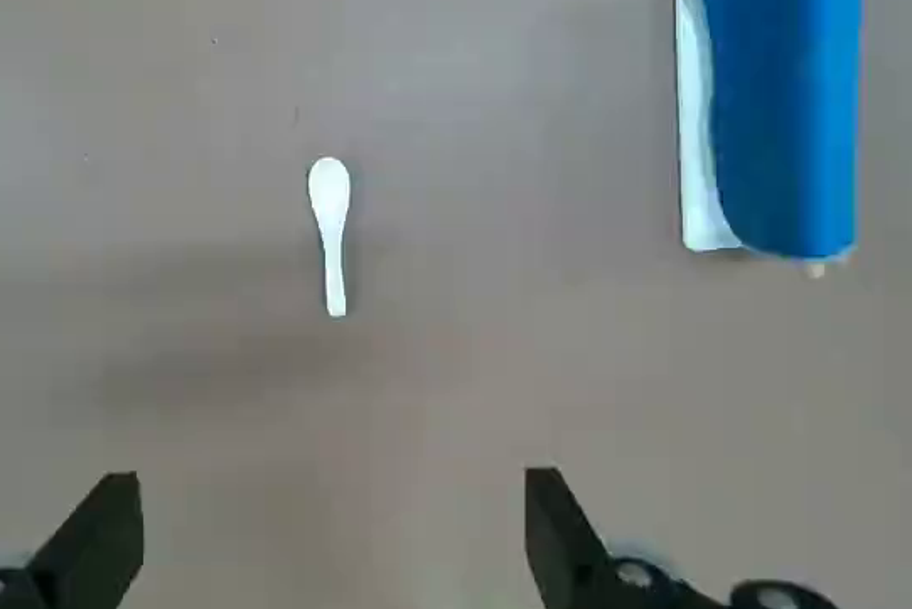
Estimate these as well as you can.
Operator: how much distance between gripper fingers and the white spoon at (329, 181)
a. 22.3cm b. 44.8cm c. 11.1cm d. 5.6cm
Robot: b.
